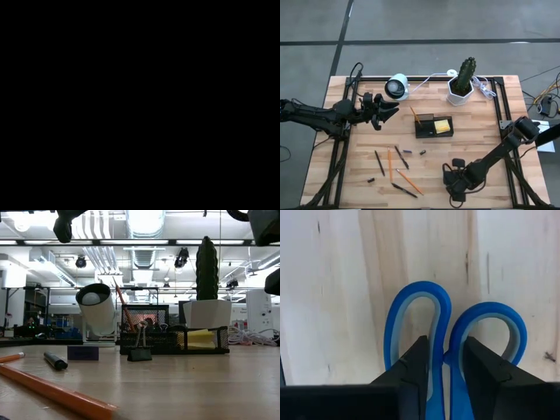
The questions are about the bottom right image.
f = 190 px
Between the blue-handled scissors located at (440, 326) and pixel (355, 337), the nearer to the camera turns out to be the blue-handled scissors located at (440, 326).
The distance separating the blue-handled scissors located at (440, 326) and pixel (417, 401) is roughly 0.049 meters.
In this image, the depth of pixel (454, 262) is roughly 0.112 meters.
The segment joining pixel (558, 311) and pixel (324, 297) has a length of 0.146 meters.
